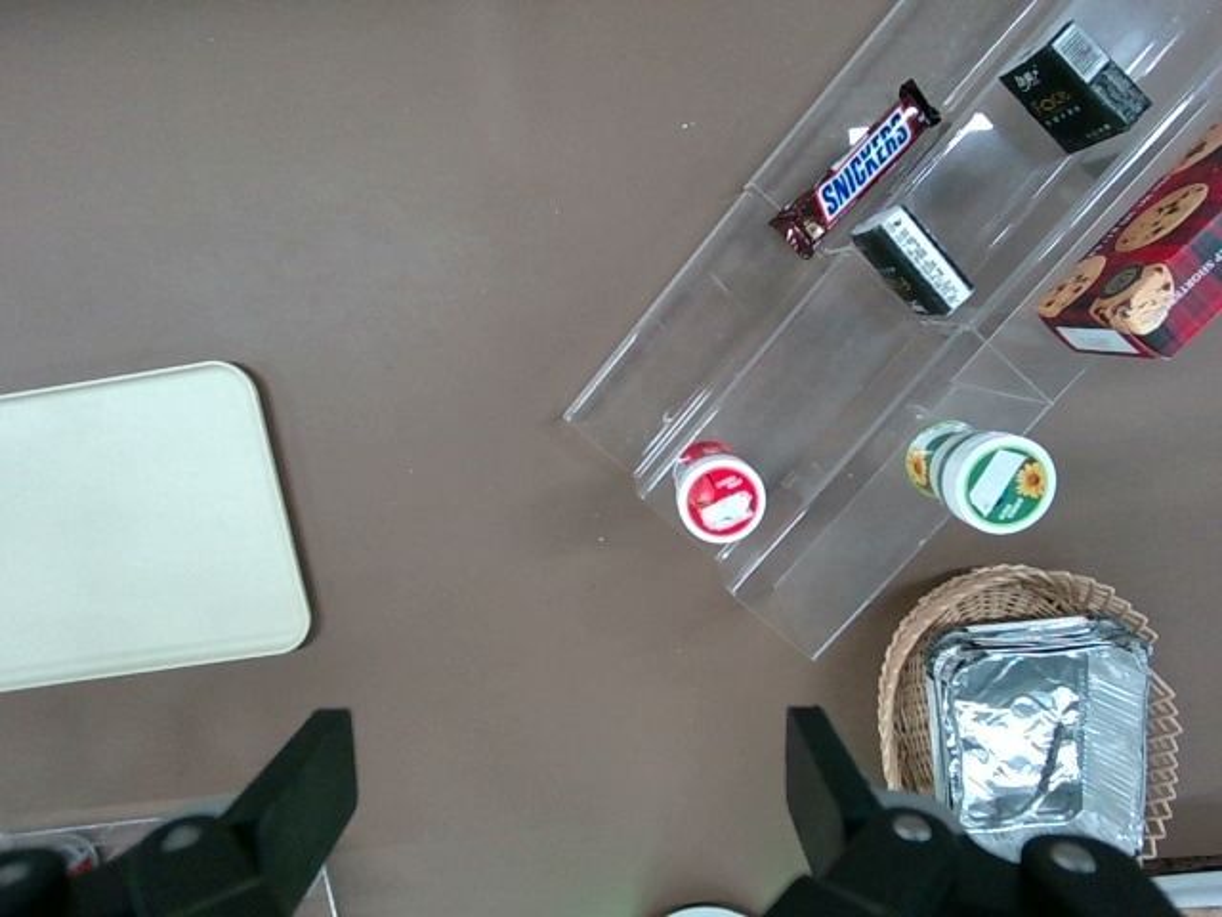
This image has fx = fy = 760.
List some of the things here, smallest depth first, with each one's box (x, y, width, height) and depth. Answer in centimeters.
1. white green bottle: [905, 422, 151, 113], 38.8 cm
2. white red cup: [674, 441, 92, 103], 41.5 cm
3. small black box: [852, 206, 122, 109], 42.5 cm
4. chocolate bar: [769, 80, 172, 178], 49.3 cm
5. clear acrylic shelf: [565, 0, 657, 657], 60.8 cm
6. round wicker basket: [878, 565, 304, 295], 62.4 cm

